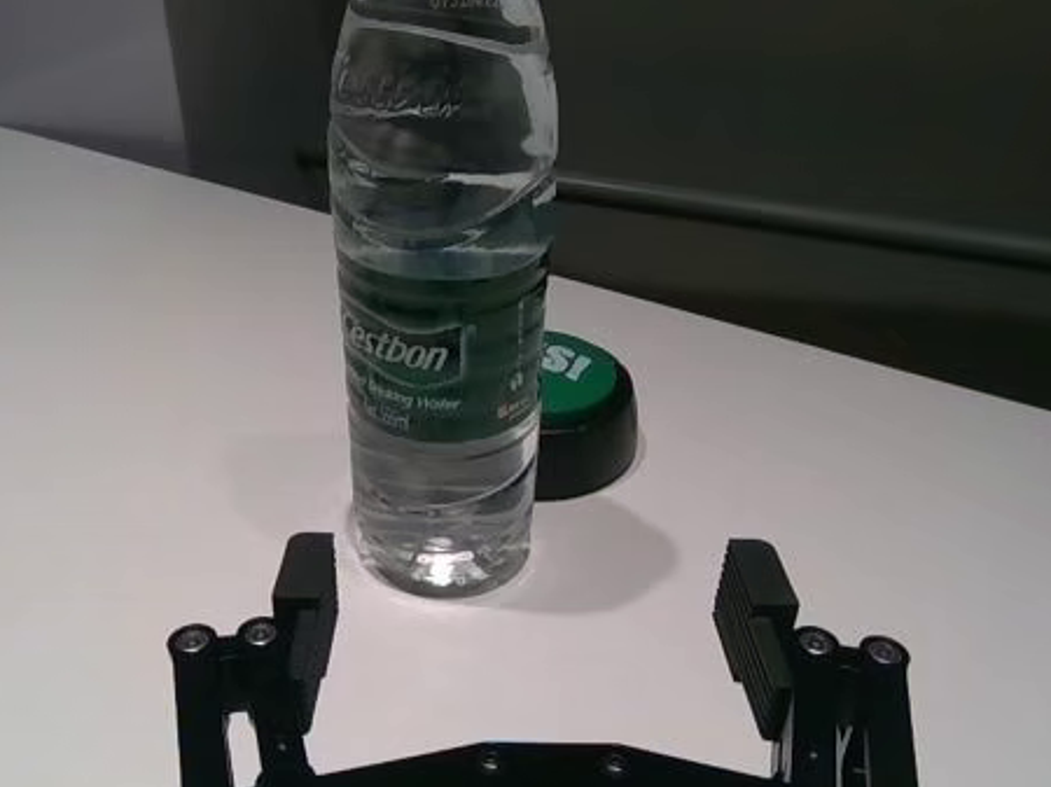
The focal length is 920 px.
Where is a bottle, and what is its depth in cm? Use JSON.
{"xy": [442, 276], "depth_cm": 24.1}
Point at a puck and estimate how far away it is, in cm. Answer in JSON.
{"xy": [585, 405], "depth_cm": 35.3}
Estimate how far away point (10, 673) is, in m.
0.28
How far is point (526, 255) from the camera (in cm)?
24.5
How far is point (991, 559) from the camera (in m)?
0.34
